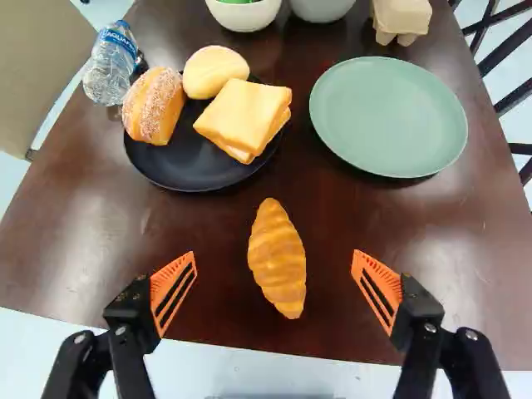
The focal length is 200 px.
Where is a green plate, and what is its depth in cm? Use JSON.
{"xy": [387, 116], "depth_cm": 33.0}
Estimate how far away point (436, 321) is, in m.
0.105
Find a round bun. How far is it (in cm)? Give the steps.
Location: (215, 72)
Endpoints: (183, 85), (240, 55)
Size in pixels = √((240 − 183)² + (85 − 55)²) = 64 px
Actual size ≈ 10.3 cm
Distance from the camera = focal length × actual size / size in pixels = 200 × 10.3 / 64 = 32.2 cm
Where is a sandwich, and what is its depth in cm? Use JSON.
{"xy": [244, 118], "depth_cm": 28.1}
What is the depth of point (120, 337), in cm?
9.9
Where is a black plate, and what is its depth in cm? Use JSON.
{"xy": [200, 157], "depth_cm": 31.1}
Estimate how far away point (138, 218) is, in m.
0.279
